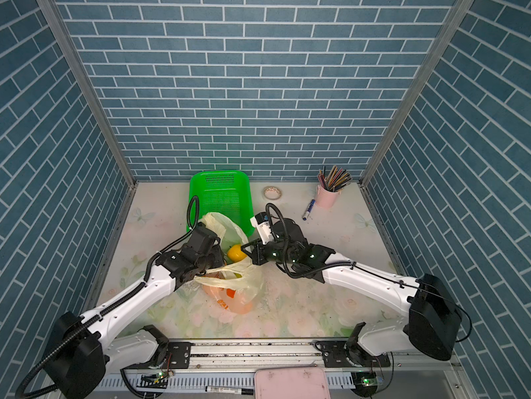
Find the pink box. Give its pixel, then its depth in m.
(265, 379), 0.692 m
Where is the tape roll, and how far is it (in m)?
(272, 193), 1.185 m
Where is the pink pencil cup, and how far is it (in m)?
(325, 199), 1.099 m
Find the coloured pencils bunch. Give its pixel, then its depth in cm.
(337, 178), 106.3 cm
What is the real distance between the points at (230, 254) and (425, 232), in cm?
69.8
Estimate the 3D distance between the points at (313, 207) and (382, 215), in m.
0.32
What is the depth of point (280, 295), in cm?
87.8
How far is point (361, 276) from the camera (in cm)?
51.4
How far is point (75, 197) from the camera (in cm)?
83.9
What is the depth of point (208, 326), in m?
0.81
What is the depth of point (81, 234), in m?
0.88
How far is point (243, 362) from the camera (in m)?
0.74
